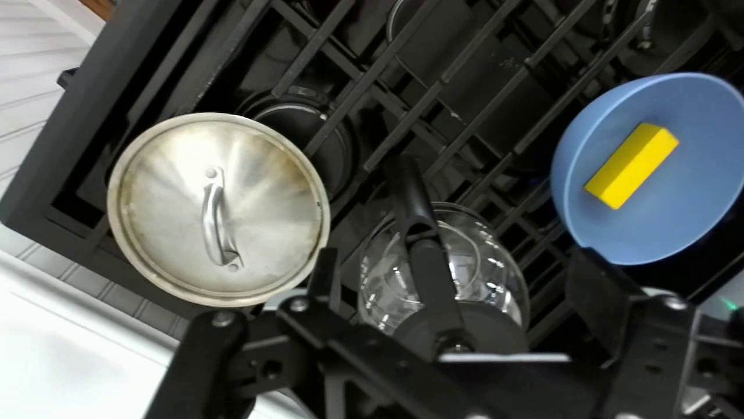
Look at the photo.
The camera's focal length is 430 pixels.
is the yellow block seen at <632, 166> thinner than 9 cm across yes
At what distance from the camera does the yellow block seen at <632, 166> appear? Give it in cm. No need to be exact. 40
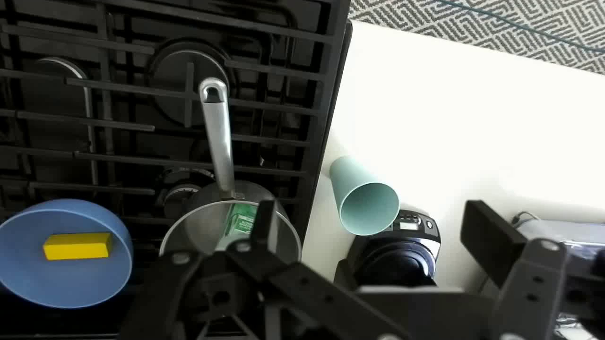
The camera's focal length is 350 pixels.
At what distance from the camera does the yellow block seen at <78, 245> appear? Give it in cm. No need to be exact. 50
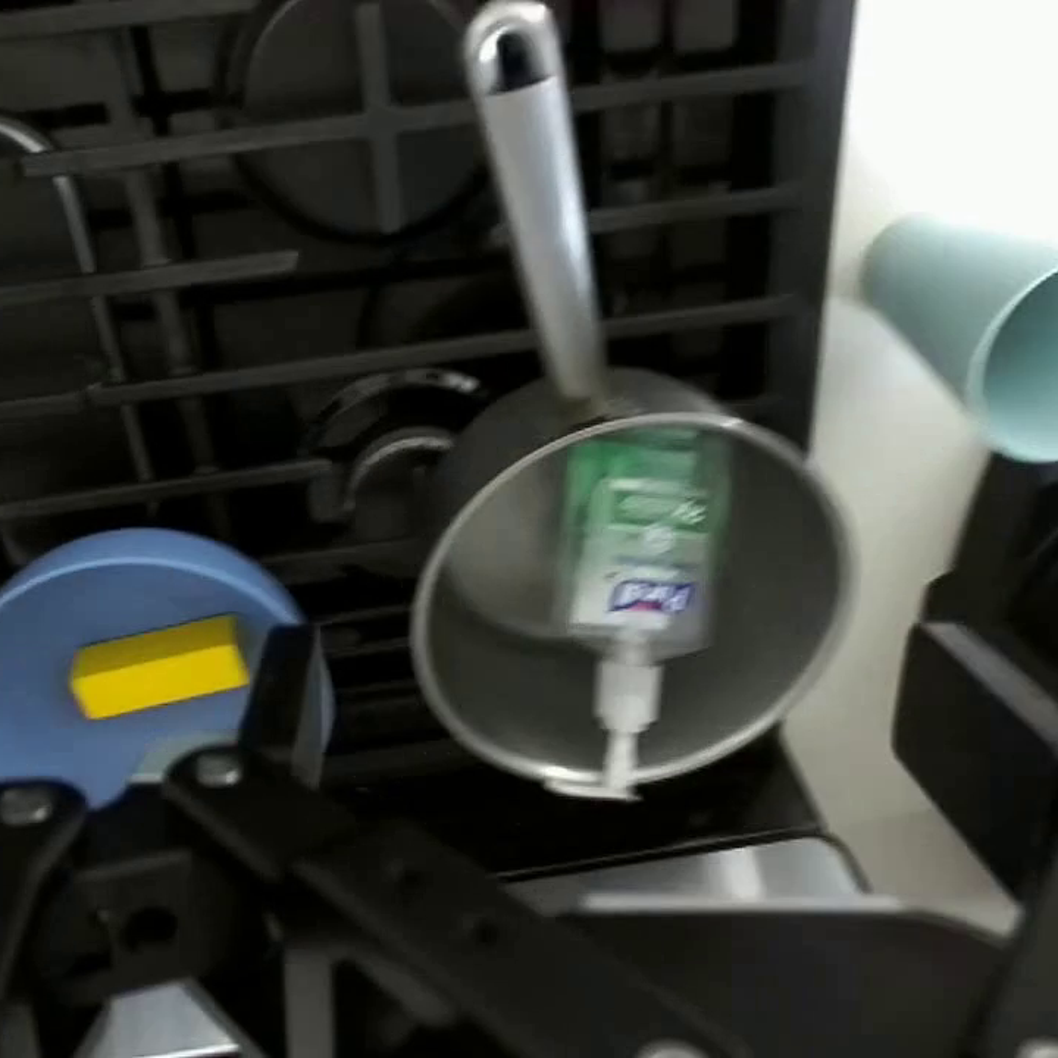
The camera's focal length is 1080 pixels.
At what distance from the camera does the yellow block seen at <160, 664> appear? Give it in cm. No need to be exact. 53
